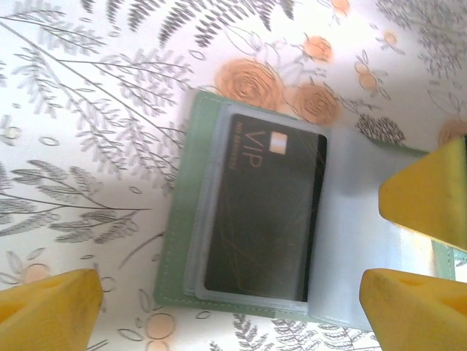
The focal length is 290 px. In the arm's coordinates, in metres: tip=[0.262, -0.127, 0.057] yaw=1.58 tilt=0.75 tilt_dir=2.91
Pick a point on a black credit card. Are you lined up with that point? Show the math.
Black credit card: at (260, 248)
Spot straight below the gripper: (222, 273)
Error right in the picture ~ 0.018 m
Error up in the picture ~ 0.012 m
Picture right, in the arm's axes = (cos(yaw), sin(yaw)) = (cos(1.58), sin(1.58)) = (-0.009, 1.000)
Picture up, in the arm's axes = (-sin(yaw), cos(yaw)) = (-1.000, -0.009)
Move = error right * picture right + error up * picture up = 0.018 * (-0.009, 1.000) + 0.012 * (-1.000, -0.009) = (-0.012, 0.018) m
Goal = tip + move = (0.262, -0.127) + (-0.012, 0.018) = (0.250, -0.109) m
Length of the move = sqrt((-0.012)**2 + 0.018**2) = 0.022 m
Lined up (within 0.02 m)? 0.022 >= 0.02, so no
